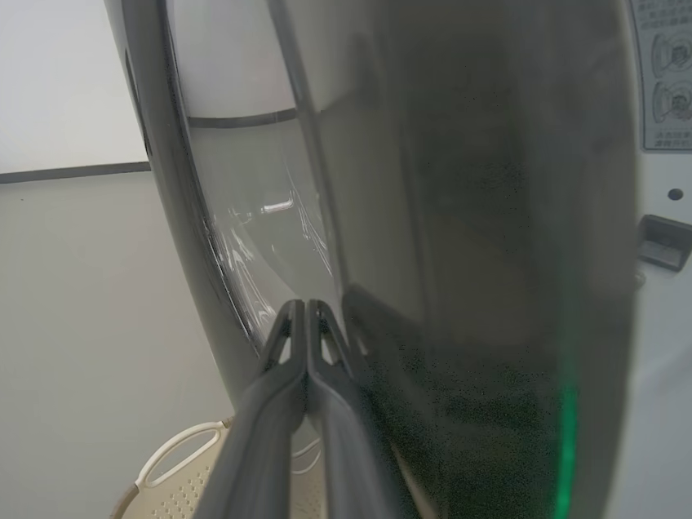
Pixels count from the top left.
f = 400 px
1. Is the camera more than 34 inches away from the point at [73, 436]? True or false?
false
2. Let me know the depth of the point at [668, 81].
6.0 inches
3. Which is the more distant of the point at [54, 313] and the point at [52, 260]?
the point at [52, 260]
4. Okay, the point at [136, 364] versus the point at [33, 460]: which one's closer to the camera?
the point at [33, 460]
